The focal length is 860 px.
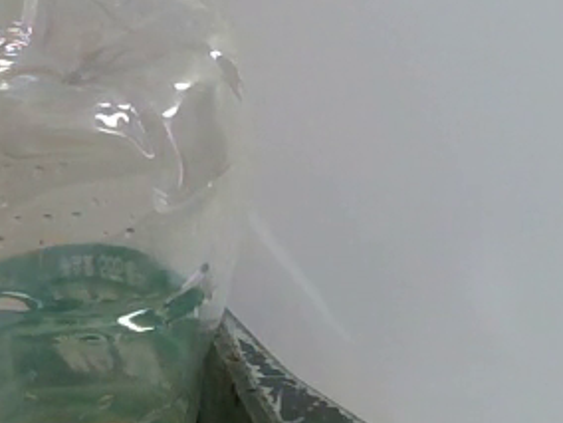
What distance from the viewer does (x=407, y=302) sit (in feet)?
1.84

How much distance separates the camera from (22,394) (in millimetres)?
118

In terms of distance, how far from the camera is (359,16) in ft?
1.34

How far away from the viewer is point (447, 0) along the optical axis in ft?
1.36

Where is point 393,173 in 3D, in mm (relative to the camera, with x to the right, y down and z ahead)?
(57, -21, 480)

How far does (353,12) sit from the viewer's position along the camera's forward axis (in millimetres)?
405

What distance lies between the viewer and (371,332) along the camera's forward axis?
22.69 inches

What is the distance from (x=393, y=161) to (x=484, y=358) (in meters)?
0.21

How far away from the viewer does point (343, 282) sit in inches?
21.05

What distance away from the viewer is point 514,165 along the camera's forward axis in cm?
50.0

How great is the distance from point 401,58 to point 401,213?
0.343 feet

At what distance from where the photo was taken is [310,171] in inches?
18.29

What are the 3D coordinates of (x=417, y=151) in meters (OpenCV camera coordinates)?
(0.068, -0.032, 0.474)

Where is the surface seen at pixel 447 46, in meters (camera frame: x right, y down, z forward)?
(0.076, -0.079, 0.433)
